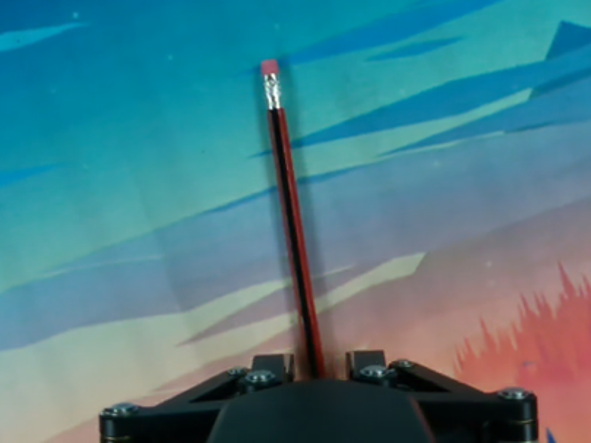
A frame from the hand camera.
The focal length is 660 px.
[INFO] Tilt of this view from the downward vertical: 8 deg
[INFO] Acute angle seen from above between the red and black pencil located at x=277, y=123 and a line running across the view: 81 deg
